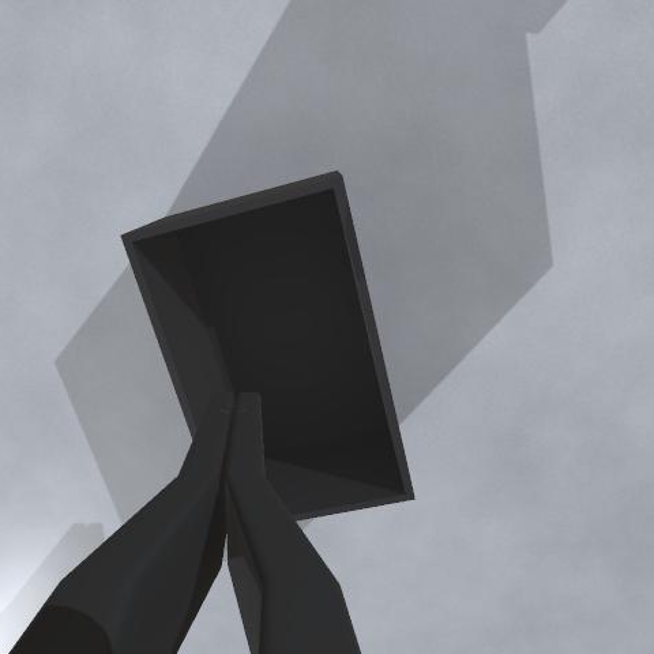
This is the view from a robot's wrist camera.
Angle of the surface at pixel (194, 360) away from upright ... 0 deg
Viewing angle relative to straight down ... 18 deg
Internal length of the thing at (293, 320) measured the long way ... 3.4 inches
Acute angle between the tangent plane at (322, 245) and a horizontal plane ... 0 deg
